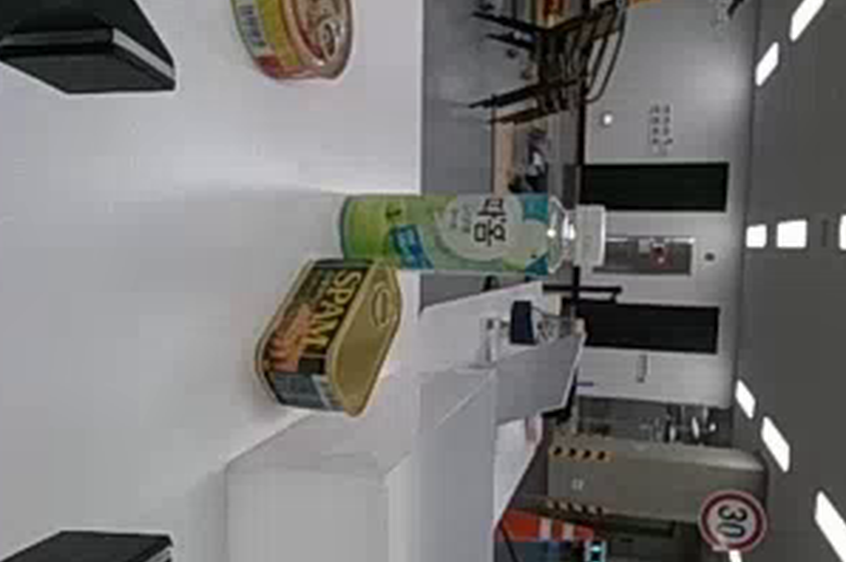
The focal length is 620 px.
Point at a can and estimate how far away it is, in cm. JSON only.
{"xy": [333, 330], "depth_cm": 34.1}
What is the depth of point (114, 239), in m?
0.243
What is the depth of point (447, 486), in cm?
57.2
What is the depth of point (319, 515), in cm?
30.8
